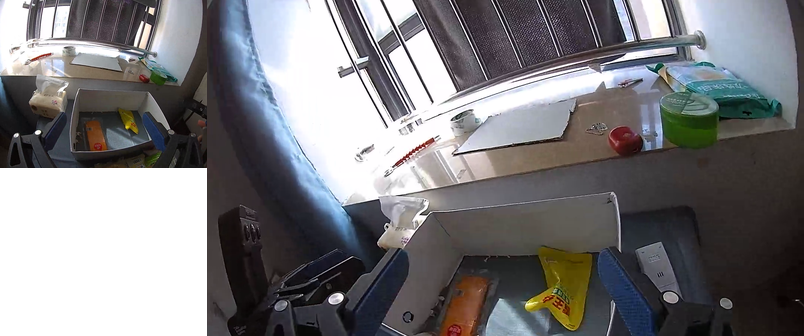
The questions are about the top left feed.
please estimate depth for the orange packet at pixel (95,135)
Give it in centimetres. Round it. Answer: ~27 cm
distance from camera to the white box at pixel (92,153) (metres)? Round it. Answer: ~0.14 m
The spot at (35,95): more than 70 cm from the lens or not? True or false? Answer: False
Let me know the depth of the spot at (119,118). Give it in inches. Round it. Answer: ~14 in
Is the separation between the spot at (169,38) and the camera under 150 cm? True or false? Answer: True
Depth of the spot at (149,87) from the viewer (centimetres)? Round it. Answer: ~45 cm
